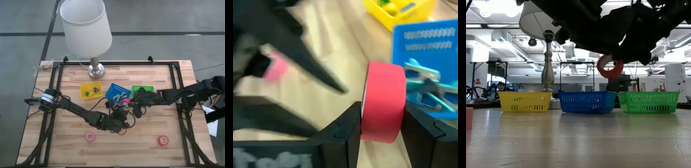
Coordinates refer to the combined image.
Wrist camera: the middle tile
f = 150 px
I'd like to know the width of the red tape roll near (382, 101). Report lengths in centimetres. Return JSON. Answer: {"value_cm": 2.5}
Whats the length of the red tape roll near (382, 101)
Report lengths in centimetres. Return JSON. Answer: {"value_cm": 5.4}
